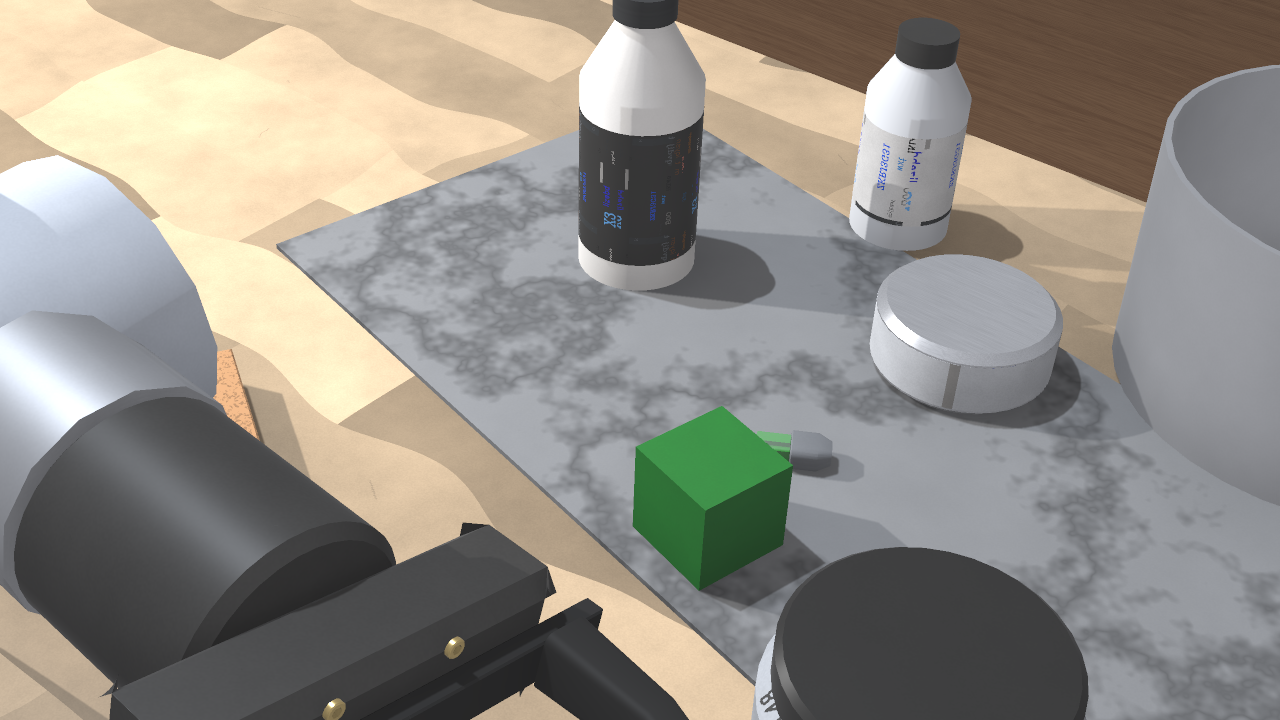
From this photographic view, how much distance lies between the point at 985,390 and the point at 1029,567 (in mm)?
93

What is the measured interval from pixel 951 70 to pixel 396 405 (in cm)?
31.4

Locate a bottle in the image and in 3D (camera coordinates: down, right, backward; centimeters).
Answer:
(640, 150), at (-9.7, 0.0, -70.2)

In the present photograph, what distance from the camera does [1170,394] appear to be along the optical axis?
26.08 inches

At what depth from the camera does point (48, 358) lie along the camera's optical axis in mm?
360

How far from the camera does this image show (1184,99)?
0.684 m

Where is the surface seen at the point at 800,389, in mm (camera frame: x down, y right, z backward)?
(14, 74, -695)

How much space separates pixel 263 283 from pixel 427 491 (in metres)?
0.176

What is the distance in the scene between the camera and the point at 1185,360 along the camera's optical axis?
647 millimetres

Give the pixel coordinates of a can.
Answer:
(965, 334)

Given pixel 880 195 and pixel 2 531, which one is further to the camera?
pixel 880 195

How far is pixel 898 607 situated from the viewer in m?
0.404

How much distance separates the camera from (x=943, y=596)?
40.8 centimetres

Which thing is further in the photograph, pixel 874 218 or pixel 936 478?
pixel 874 218

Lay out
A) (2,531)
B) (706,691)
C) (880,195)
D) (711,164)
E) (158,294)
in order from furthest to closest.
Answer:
(711,164)
(880,195)
(706,691)
(158,294)
(2,531)

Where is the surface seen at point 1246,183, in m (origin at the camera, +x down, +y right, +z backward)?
(-0.088, 0.301, -0.749)

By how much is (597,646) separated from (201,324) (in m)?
0.145

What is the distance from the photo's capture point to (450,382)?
2.268 feet

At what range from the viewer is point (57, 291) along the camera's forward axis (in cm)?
37.9
